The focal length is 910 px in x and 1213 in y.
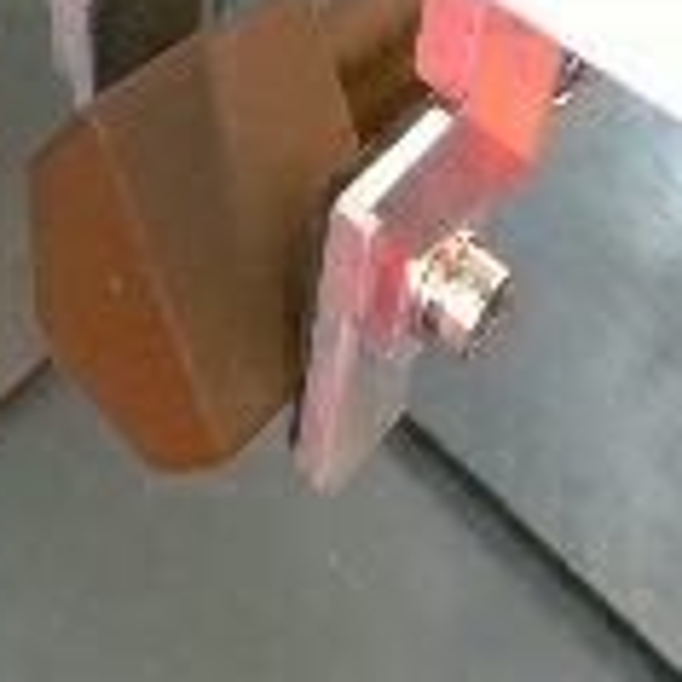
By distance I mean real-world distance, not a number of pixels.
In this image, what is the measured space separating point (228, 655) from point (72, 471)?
0.082m

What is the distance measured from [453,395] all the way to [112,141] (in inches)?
10.23

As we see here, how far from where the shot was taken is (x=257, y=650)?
0.317m

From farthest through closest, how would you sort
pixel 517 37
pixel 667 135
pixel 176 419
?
pixel 667 135
pixel 176 419
pixel 517 37

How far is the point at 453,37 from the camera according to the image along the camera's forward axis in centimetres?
11.4

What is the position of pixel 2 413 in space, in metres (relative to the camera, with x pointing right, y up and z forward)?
(-0.133, -0.020, 0.343)

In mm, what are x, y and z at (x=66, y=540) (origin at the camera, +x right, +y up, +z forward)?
(-101, -55, 321)

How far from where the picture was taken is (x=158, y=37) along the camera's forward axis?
143mm

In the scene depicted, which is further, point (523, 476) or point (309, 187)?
point (523, 476)

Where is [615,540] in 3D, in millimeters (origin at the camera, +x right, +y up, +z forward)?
(98, -55, 347)

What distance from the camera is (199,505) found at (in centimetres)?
34.2

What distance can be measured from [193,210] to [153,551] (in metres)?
0.218

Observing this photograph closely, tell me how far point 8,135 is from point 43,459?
0.308 ft

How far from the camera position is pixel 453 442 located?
0.366 metres

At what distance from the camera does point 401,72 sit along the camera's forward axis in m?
0.167

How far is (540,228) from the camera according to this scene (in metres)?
0.366

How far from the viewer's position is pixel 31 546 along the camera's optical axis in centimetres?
31.7

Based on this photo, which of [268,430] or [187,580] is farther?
[268,430]

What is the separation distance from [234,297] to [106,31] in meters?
0.036

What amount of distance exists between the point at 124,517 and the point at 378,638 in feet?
0.329

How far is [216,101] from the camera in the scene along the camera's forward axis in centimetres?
13.1

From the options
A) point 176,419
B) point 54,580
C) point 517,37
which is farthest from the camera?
point 54,580

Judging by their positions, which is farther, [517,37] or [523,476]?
[523,476]
